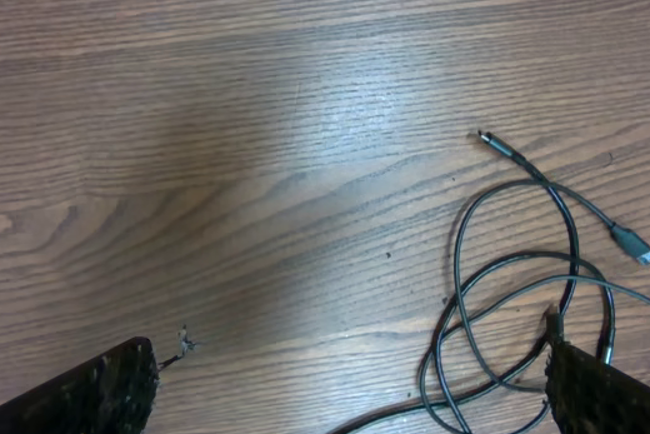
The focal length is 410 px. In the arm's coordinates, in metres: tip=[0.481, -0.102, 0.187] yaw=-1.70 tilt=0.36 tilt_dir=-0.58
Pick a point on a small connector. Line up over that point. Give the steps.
Small connector: pixel (629, 242)
Going straight down, the gripper lands at: (311, 228)
Error right in the picture ≈ 0.246 m
Error up in the picture ≈ -0.012 m
Picture right, in the arm's axes = (cos(yaw), sin(yaw)) = (cos(-1.70), sin(-1.70)) = (-0.129, -0.992)
Picture up, in the arm's axes = (-sin(yaw), cos(yaw)) = (0.992, -0.129)
Move = error right * picture right + error up * picture up = 0.246 * (-0.129, -0.992) + (-0.012) * (0.992, -0.129) = (-0.044, -0.242) m
Goal = tip + move = (0.481, -0.102) + (-0.044, -0.242) = (0.437, -0.344) m
Distance to move = sqrt((-0.044)^2 + (-0.242)^2) = 0.246 m
Already lined up (within 0.02 m)? 0.246 >= 0.02, so no
